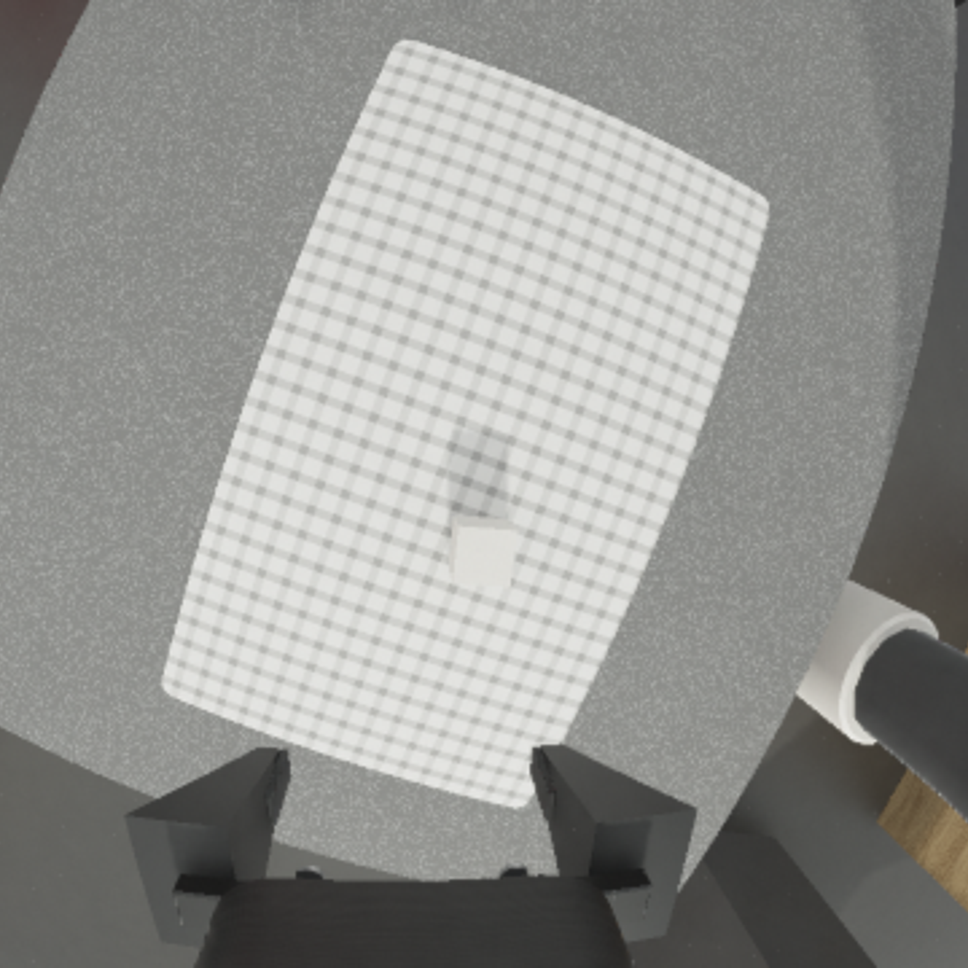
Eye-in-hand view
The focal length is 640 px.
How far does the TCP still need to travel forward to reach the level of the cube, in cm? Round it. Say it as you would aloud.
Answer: fourteen centimetres
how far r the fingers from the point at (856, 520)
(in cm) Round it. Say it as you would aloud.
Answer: thirty-one centimetres
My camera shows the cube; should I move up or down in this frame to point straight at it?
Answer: up
